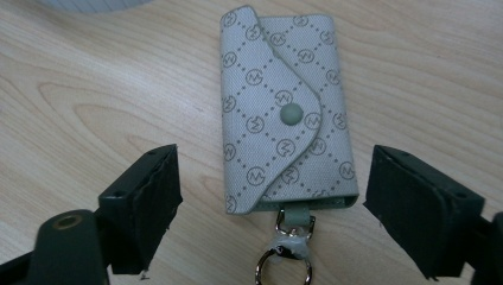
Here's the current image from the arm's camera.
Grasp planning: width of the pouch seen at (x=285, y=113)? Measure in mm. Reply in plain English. The estimated width of the pouch seen at (x=285, y=113) is 60 mm.
